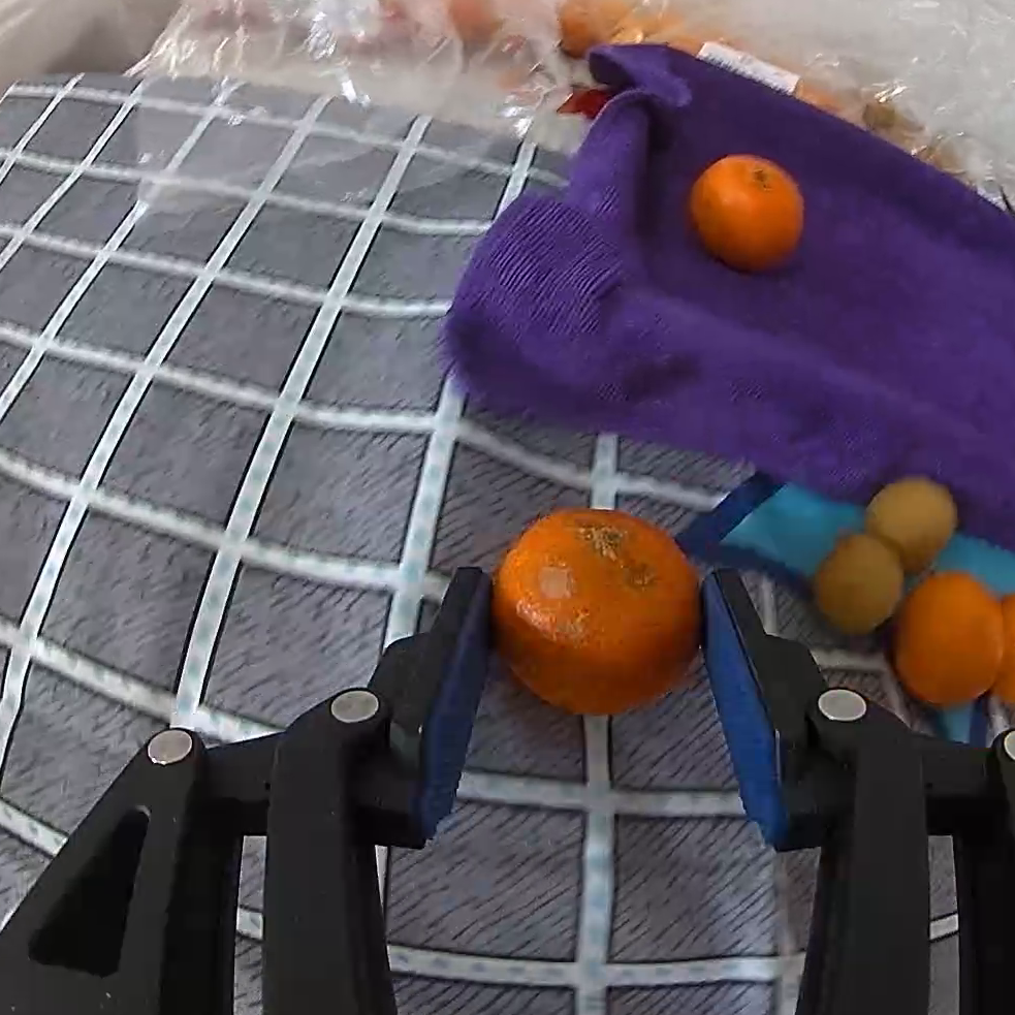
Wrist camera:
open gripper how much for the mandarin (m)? about 0.037 metres
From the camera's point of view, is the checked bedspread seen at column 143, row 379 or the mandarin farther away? the checked bedspread
